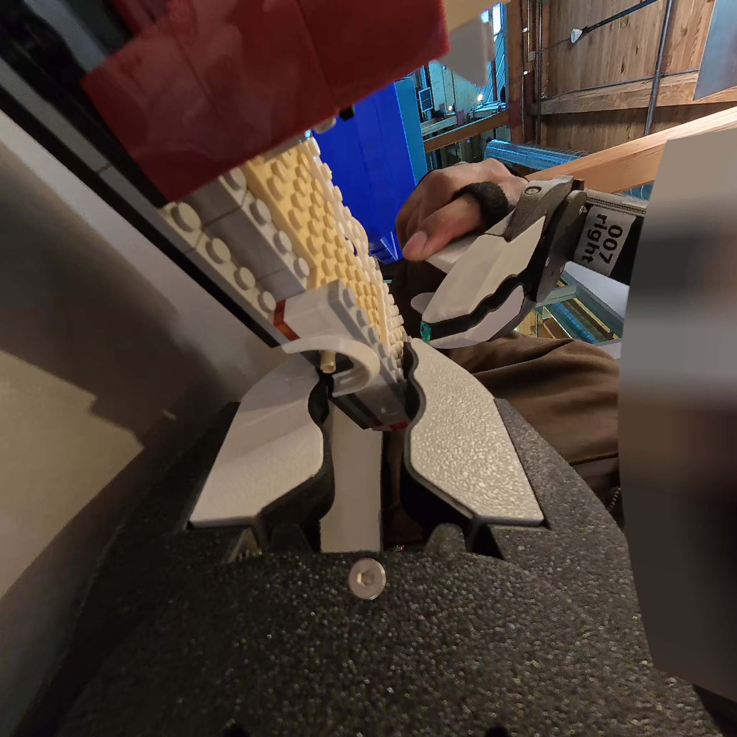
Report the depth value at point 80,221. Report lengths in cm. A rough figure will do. 9
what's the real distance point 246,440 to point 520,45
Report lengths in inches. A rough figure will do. 267
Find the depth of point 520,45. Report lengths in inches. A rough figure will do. 176
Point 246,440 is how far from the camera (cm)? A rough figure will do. 8
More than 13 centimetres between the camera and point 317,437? No.
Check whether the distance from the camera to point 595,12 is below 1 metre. No.
